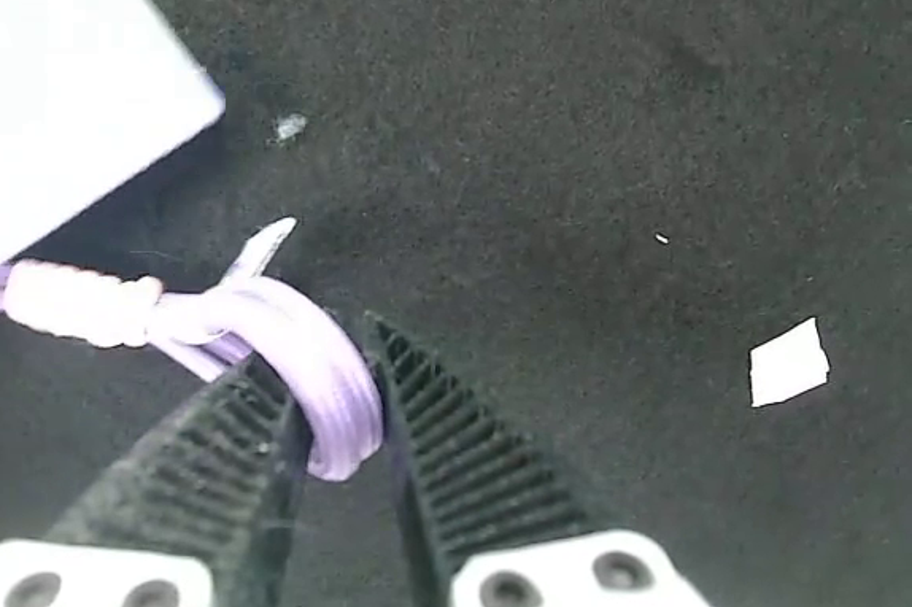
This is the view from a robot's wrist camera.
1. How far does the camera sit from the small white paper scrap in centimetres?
21.6 centimeters.
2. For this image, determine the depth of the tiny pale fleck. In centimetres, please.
18.3 centimeters.
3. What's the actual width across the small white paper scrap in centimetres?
2.4 centimeters.
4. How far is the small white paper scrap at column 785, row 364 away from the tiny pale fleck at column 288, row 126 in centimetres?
16.2 centimeters.
